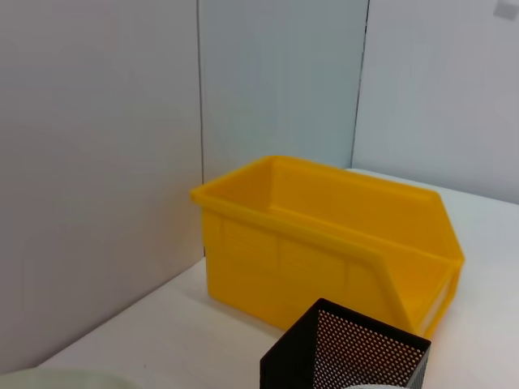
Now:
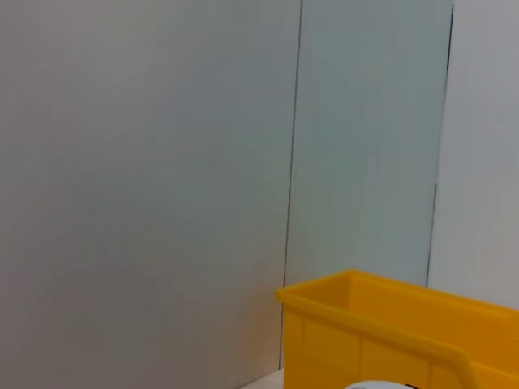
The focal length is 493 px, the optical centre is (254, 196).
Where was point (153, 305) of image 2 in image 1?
[51, 223]
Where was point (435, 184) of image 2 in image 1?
[365, 42]
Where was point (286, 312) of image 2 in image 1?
[204, 212]
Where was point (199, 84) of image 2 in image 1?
out of view
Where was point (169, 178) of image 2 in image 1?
[44, 76]
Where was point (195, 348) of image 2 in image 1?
[109, 256]
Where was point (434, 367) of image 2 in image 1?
[350, 265]
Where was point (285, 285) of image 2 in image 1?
[202, 179]
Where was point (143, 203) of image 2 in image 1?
[15, 110]
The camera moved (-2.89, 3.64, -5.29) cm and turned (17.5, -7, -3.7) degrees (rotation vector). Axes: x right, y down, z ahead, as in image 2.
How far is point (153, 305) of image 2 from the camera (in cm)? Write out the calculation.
Match in image 1: (51, 223)
Lens distortion: small
With the camera's turn undone = (51, 223) rotated by (-17.5, 7, 3.7) degrees = (103, 365)
Disparity in y = 365 − 305 = 60 px
Pixels from centre = 365 − 196 = 169 px
Depth = (focal length × move down − pixels from centre × move ahead) / disparity = (493 × 3.64 − 169 × (-5.29)) / 60 = (1794.52 − (-894.01)) / 60 = 2688.53 / 60 = 44.8 cm
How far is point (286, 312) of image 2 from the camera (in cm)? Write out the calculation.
Match in image 1: (204, 212)
Lens distortion: small
With the camera's turn undone = (204, 212) rotated by (-17.5, 7, 3.7) degrees = (258, 367)
Disparity in y = 367 − 312 = 55 px
Pixels from centre = 367 − 196 = 171 px
Depth = (focal length × move down − pixels from centre × move ahead) / disparity = (493 × 3.64 − 171 × (-5.29)) / 55 = (1794.52 − (-904.59)) / 55 = 2699.11 / 55 = 49.1 cm
